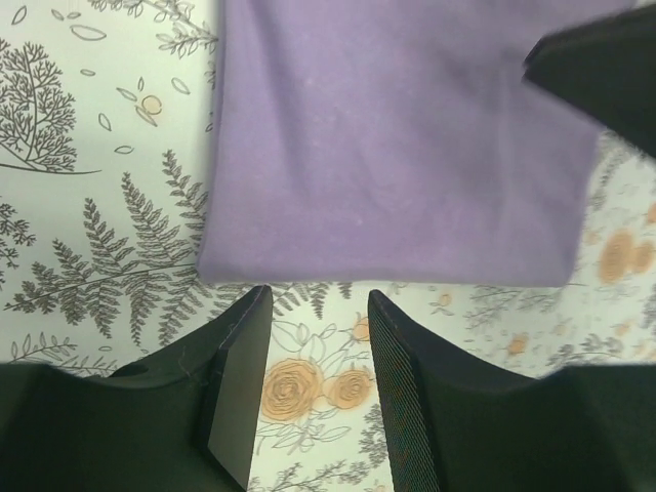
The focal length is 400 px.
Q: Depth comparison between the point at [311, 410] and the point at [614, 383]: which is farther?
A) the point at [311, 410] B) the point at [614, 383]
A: A)
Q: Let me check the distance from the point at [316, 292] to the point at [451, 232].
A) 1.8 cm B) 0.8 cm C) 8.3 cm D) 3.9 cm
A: C)
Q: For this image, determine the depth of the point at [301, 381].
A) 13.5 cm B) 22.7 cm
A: B)
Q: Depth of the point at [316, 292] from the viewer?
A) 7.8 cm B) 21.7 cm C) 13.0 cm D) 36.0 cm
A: B)
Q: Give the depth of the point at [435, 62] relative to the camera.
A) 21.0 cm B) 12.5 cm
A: A)
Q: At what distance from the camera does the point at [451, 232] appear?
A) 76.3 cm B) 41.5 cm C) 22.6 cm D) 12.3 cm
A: C)
